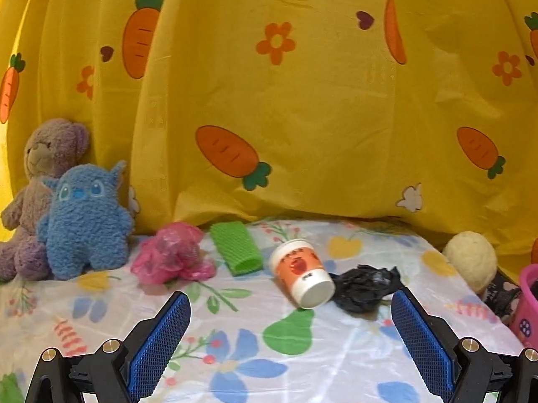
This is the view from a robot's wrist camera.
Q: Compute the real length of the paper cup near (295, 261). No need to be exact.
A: 99mm
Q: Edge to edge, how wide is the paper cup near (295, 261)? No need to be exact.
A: 60mm
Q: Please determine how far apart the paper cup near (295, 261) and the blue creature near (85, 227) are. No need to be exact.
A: 351mm
